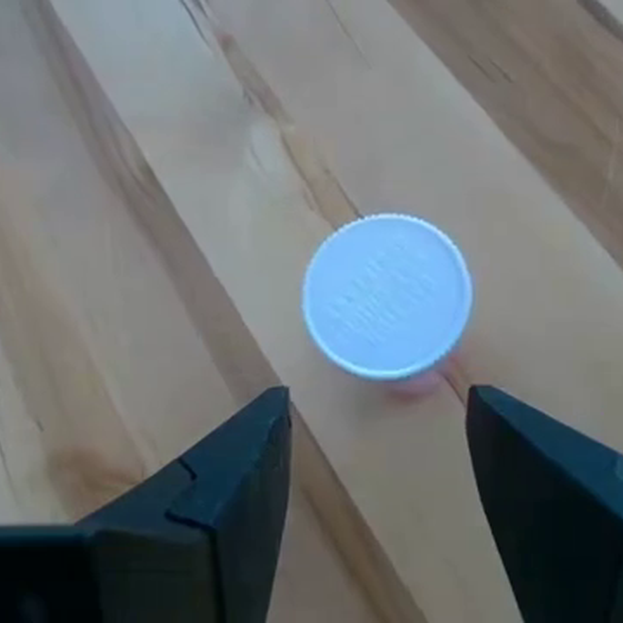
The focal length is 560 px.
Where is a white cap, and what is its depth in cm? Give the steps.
Location: (386, 303)
Opposite edges: (303, 297), (471, 297)
Size in the image = 471 - 303 = 168 px
True size ≈ 2.7 cm
Depth = focal length * true size / size in the image = 560 * 2.7 / 168 = 9.0 cm
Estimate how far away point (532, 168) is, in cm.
15.3
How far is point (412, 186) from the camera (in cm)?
15.8
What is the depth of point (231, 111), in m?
0.174
